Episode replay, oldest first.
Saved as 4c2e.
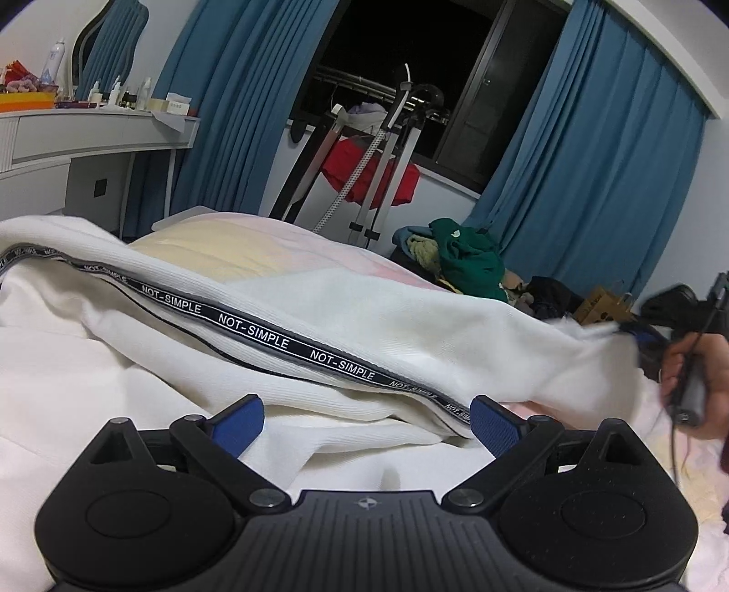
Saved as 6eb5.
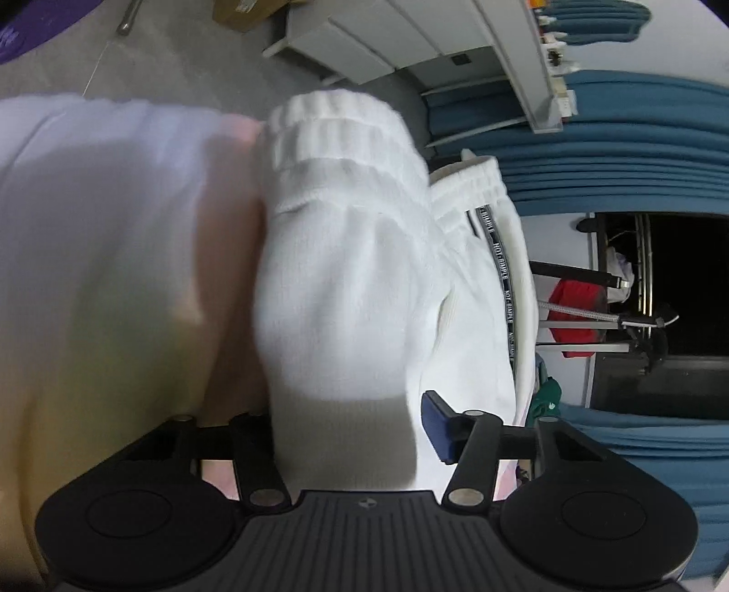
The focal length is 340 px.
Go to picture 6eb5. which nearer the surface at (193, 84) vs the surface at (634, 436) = the surface at (193, 84)
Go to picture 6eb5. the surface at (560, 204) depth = 1.54 m
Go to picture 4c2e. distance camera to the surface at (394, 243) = 1.60 m
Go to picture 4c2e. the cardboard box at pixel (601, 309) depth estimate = 1.62 m
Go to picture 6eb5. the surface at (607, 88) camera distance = 1.19 m
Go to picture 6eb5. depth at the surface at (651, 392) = 1.48 m
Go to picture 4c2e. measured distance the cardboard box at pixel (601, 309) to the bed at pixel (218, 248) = 1.97 m
